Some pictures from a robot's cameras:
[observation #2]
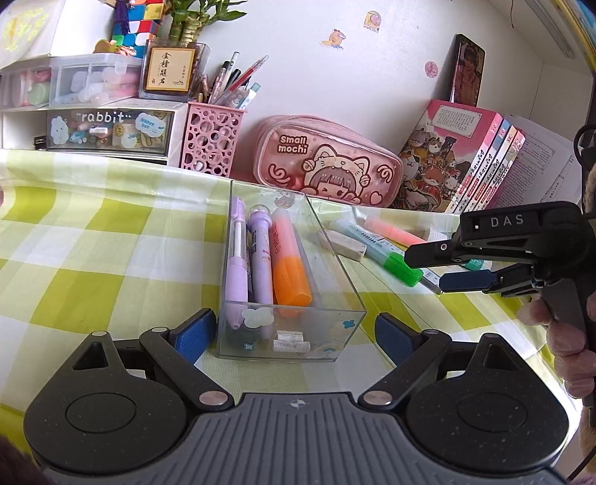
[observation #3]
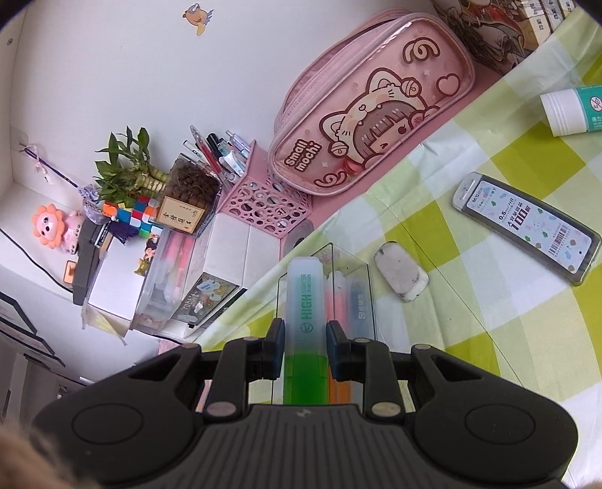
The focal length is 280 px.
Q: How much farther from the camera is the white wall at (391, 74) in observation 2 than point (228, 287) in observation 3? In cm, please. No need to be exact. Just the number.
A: 7
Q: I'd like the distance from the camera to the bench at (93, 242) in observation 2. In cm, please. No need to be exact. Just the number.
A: 18
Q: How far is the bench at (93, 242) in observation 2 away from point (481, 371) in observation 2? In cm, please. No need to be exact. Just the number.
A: 26
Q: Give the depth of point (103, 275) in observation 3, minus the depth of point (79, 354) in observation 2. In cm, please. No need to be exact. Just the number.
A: 26
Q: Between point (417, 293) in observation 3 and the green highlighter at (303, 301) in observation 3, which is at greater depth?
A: point (417, 293) in observation 3
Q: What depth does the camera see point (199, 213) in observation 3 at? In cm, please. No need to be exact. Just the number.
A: 34
